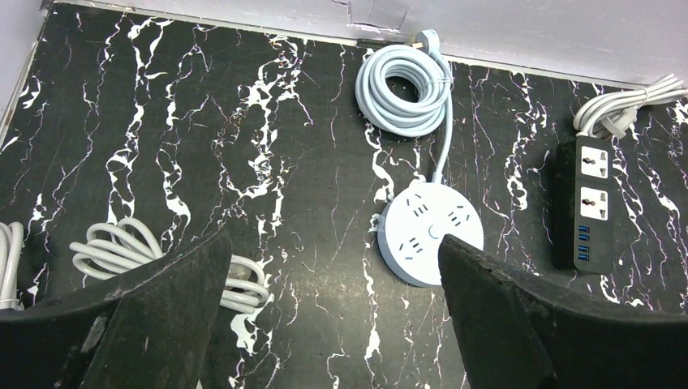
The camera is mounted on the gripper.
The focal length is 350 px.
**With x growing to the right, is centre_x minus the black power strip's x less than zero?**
yes

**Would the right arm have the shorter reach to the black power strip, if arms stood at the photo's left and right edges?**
yes

